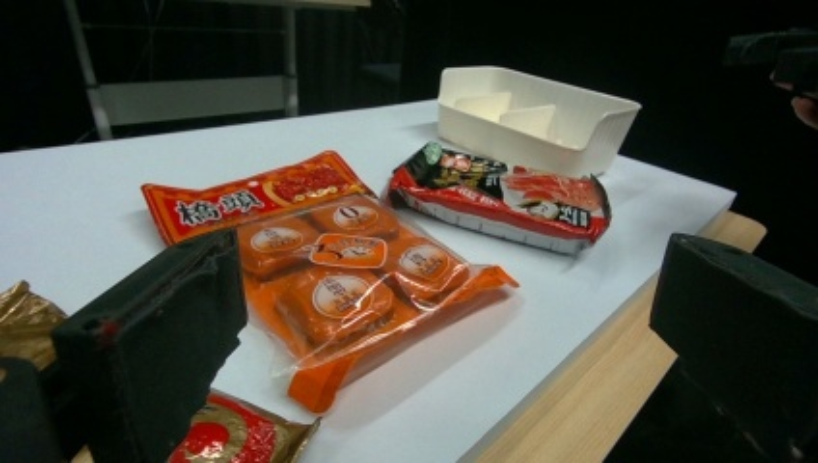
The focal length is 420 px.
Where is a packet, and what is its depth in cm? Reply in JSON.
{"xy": [543, 209], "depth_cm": 36.1}
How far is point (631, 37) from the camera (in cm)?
102.4
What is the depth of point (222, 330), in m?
0.079
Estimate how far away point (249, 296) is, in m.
0.267
